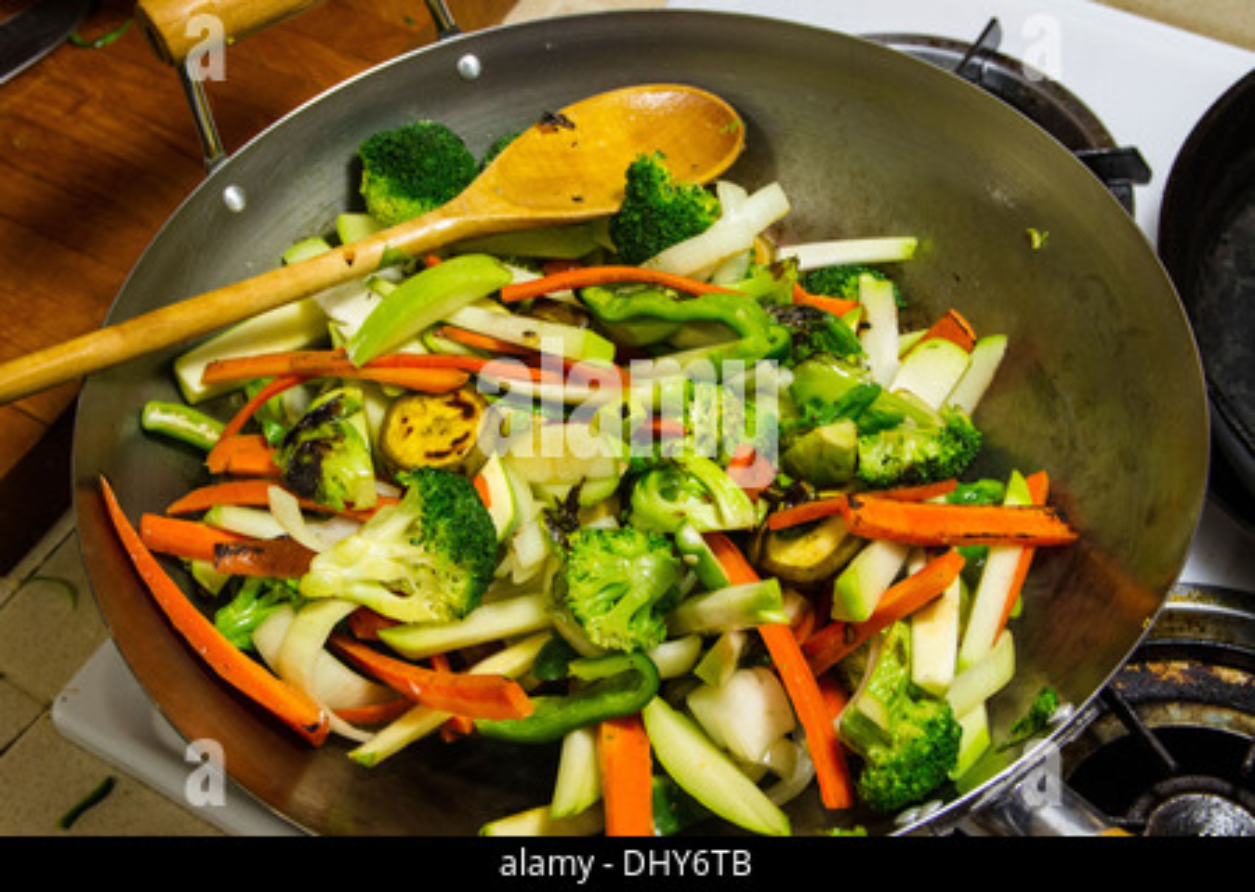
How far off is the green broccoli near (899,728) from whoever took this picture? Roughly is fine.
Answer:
42 cm.
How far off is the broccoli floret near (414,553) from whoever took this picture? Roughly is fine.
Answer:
45 cm.
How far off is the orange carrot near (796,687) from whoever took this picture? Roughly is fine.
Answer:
44 cm.
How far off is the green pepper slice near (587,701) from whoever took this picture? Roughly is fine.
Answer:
44 cm.
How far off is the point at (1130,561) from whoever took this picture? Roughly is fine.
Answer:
45 cm.
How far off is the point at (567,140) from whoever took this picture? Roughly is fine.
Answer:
53 cm.
